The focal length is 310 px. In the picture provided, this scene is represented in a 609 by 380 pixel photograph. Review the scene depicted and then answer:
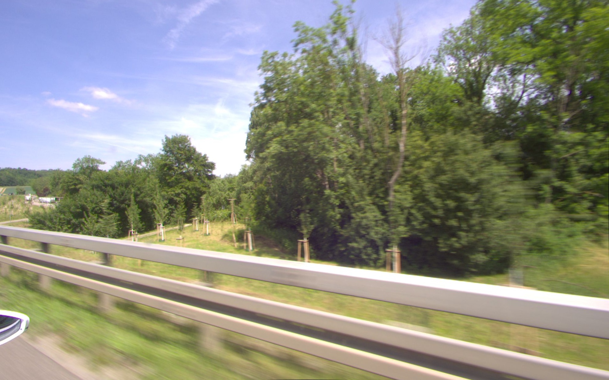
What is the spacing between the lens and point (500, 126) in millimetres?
29241

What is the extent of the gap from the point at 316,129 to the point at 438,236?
9.79 metres

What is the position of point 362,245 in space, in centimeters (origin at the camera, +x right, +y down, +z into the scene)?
(389, 324, 2096)

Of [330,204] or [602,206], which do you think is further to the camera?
[330,204]

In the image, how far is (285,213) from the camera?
1618 inches

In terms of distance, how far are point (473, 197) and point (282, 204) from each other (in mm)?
27751

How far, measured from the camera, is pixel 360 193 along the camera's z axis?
21210mm

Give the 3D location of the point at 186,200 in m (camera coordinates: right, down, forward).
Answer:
(-23.82, 0.94, 62.46)

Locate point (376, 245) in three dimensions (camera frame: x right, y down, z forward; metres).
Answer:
(5.23, 3.51, 22.80)

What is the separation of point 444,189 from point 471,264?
4538mm

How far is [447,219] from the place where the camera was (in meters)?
18.1

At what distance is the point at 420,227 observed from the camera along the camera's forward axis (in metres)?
18.5

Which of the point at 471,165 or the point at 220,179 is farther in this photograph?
the point at 220,179

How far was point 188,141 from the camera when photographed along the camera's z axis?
6140 cm

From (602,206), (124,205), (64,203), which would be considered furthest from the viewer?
(124,205)

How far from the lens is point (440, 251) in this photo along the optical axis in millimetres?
20829

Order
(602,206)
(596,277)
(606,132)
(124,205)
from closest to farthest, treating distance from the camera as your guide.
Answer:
(596,277), (602,206), (606,132), (124,205)

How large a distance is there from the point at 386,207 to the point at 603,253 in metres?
12.0

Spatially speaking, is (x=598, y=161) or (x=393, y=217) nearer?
(x=393, y=217)

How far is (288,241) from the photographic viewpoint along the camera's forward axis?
3184 cm

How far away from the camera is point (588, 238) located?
1868cm

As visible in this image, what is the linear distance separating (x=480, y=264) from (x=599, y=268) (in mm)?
5217

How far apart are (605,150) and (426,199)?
452 inches
